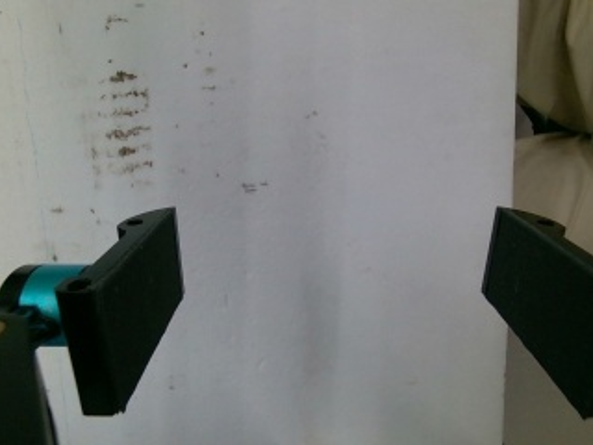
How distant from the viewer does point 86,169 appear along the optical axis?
254 mm

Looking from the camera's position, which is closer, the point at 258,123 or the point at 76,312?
the point at 76,312

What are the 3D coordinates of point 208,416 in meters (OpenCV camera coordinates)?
(-0.060, 0.131, 0.271)

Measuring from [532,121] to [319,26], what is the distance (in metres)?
0.319

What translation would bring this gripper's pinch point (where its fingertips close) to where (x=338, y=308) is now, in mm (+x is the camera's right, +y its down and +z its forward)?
(16, 47, 143)

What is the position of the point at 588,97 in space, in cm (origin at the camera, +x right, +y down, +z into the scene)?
(25.7, -11.0, 35.0)

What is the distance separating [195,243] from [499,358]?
207 millimetres

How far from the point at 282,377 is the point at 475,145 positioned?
0.622ft

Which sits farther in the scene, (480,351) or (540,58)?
(540,58)

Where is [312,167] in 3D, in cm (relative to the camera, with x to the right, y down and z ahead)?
(1.0, -3.3, 24.6)

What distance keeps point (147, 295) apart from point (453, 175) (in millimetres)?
206

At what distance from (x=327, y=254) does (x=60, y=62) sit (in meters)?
0.203

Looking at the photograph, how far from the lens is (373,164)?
9.60 inches

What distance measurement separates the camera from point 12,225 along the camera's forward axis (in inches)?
10.27

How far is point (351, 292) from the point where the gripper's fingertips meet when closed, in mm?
148

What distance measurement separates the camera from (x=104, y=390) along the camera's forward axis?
71 millimetres

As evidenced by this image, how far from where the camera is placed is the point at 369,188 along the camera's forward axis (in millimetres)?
246

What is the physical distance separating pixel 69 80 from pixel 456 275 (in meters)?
0.269

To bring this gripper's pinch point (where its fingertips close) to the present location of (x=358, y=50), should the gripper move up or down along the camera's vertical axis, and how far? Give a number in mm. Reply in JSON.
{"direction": "up", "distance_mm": 108}

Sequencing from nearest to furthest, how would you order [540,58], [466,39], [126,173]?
1. [466,39]
2. [126,173]
3. [540,58]

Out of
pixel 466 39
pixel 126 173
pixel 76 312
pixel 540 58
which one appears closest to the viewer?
pixel 76 312

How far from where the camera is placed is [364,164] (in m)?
0.244

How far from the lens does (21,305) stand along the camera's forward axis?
0.075 metres

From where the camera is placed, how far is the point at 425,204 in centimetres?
24.5

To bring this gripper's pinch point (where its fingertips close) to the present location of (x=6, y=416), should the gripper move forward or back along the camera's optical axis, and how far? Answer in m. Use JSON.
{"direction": "back", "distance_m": 0.065}

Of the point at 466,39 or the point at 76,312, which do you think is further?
the point at 466,39

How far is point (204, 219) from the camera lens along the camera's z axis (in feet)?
0.832
